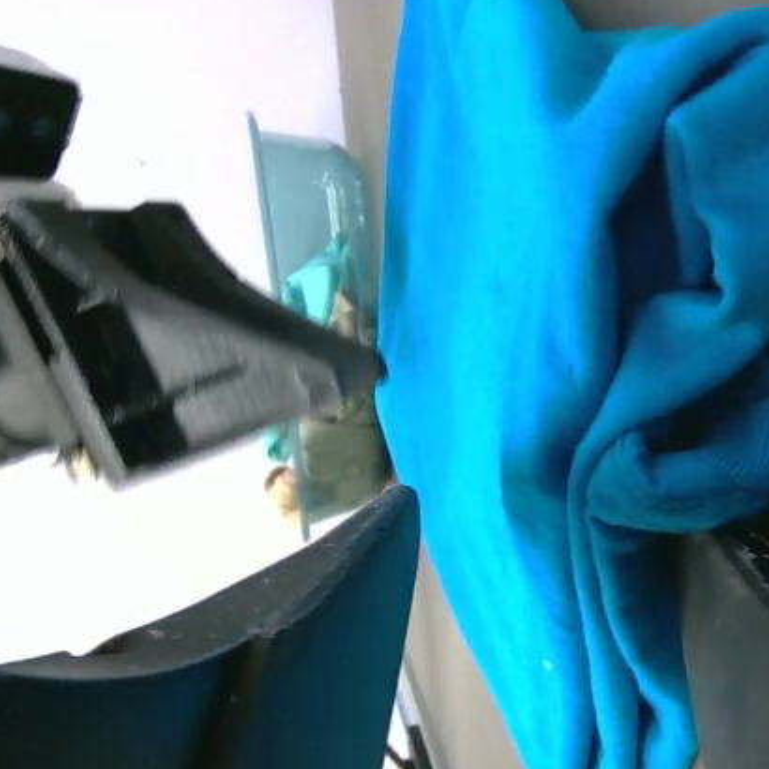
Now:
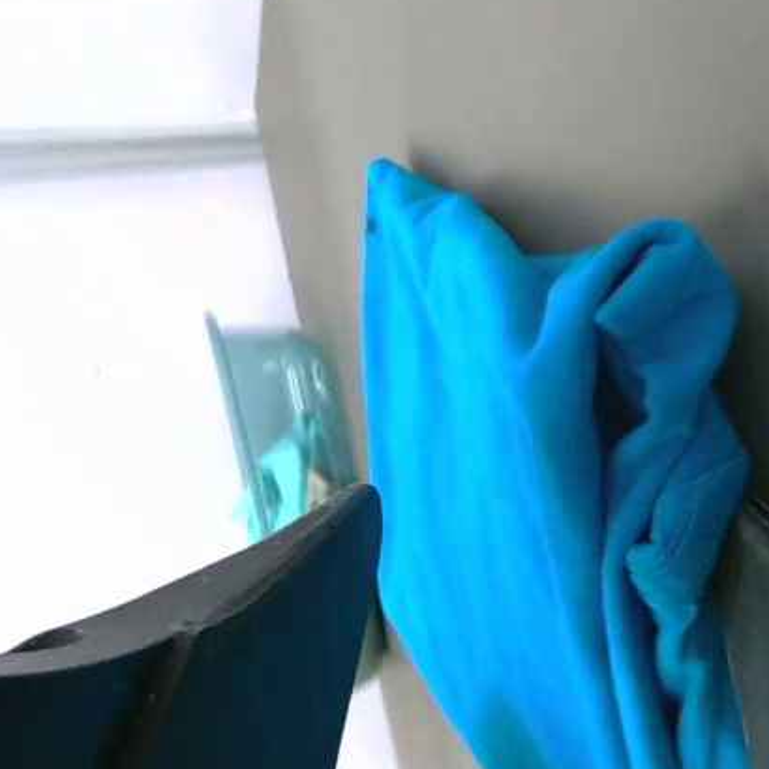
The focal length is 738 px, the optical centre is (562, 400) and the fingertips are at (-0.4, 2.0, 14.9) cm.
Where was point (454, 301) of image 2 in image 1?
[486, 71]
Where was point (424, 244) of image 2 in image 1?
out of view
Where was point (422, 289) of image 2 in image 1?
[452, 57]
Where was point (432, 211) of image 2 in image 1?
out of view
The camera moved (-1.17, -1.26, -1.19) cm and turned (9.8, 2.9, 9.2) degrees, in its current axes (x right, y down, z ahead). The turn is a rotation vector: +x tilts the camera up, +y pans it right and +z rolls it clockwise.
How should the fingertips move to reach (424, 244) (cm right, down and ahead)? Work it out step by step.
Match in image 1: out of view, so can't triangulate
Depth ≈ 21.5 cm
Right of the camera = (x - centre x) * depth / focal length = (424 - 562) * 21.5 / 738 = -4.0 cm
Down from the camera = (y - centre y) * depth / focal length = (244 - 400) * 21.5 / 738 = -4.5 cm
From the fingertips = (right, down, depth) - fingertips = (-4.0, -4.5, 21.5) - (-0.4, 2.0, 14.9) = (-3.6, -6.5, 6.6) cm
If I closed now, would that point be between the fingertips? no
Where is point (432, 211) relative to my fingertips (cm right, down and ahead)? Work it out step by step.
Match in image 1: out of view, so can't triangulate
Depth ≈ 21.6 cm
Right of the camera = (x - centre x) * depth / focal length = (432 - 562) * 21.6 / 738 = -3.8 cm
Down from the camera = (y - centre y) * depth / focal length = (211 - 400) * 21.6 / 738 = -5.5 cm
From the fingertips = (right, down, depth) - fingertips = (-3.8, -5.5, 21.6) - (-0.4, 2.0, 14.9) = (-3.4, -7.5, 6.7) cm
If I closed now, would that point be between the fingertips? no
